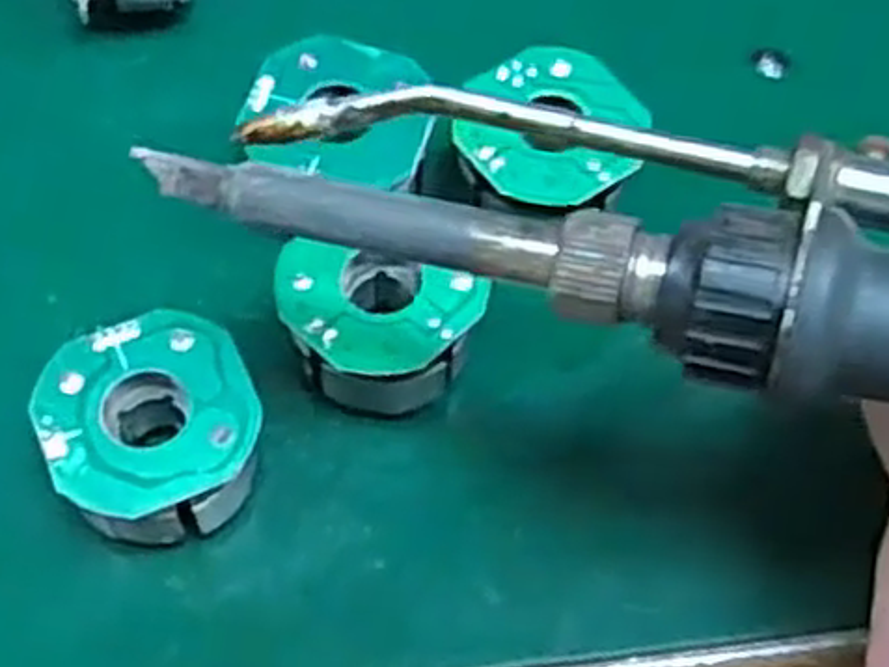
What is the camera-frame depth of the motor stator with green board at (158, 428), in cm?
18.6
